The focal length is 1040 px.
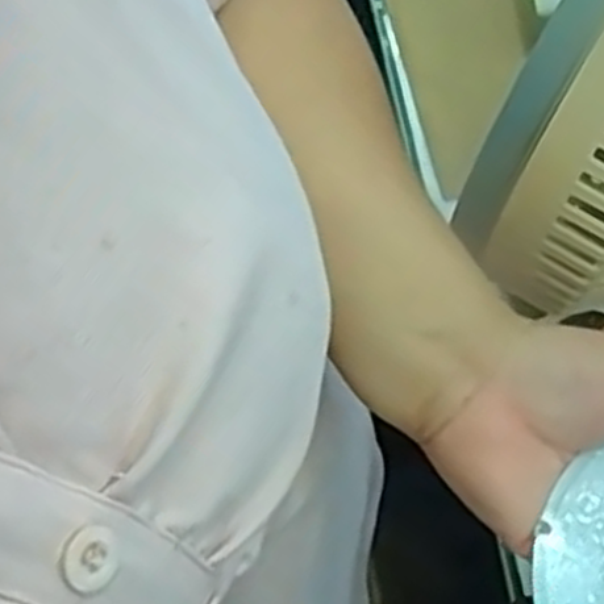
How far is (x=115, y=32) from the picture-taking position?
9.63 inches

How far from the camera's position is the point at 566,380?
0.35 m

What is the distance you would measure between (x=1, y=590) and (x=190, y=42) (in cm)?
14.0

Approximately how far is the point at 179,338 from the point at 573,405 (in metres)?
0.17

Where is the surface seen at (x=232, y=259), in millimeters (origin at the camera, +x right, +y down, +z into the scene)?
(-17, -11, 262)

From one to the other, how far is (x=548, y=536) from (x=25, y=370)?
0.21 metres

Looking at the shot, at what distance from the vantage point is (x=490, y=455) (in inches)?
13.80

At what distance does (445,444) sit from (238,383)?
4.42 inches

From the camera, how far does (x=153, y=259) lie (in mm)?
247

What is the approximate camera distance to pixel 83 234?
0.24 m

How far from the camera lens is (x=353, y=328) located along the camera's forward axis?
1.195ft

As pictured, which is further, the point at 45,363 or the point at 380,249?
the point at 380,249

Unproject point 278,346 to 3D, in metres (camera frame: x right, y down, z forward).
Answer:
(-0.006, 0.012, 0.280)

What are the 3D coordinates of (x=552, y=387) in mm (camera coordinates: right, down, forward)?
(86, 29, 351)

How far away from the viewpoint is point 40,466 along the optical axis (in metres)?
0.23

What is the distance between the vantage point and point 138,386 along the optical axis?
0.809 feet

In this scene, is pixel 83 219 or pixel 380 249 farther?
pixel 380 249

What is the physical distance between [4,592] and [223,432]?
0.07 metres

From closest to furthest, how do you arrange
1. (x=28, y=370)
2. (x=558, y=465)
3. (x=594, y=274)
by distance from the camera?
(x=28, y=370) < (x=558, y=465) < (x=594, y=274)

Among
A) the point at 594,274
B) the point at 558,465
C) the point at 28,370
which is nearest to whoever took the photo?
the point at 28,370

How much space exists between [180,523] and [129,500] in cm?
1.9

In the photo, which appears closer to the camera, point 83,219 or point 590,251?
point 83,219

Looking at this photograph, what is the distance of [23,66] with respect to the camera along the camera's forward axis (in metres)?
0.23
